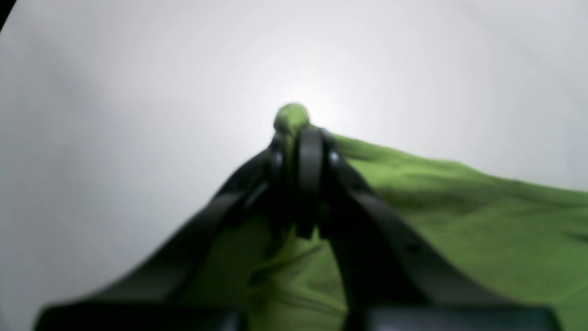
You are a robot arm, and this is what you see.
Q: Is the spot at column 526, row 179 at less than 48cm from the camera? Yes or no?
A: yes
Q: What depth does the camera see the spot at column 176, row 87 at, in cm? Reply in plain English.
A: From the viewpoint of this photo, the spot at column 176, row 87 is 22cm away.
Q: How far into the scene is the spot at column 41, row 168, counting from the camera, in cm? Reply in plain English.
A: The distance from the camera to the spot at column 41, row 168 is 21cm.
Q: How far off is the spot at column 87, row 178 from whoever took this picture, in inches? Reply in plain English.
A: From where the picture was taken, the spot at column 87, row 178 is about 8in away.
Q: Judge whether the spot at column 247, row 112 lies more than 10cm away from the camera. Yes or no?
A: yes
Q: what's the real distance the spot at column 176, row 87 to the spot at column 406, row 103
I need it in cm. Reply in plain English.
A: The segment joining the spot at column 176, row 87 and the spot at column 406, row 103 has a length of 19cm.
